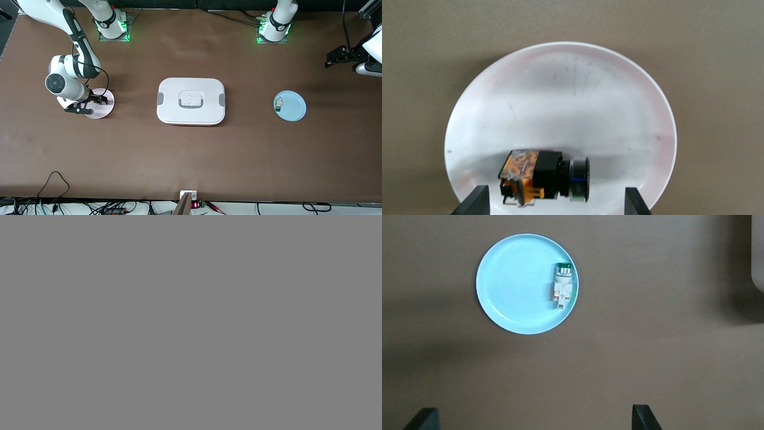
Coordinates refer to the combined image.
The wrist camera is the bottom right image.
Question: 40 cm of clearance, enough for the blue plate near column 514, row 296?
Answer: yes

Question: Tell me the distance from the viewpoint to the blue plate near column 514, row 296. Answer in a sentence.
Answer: Its depth is about 60 cm.

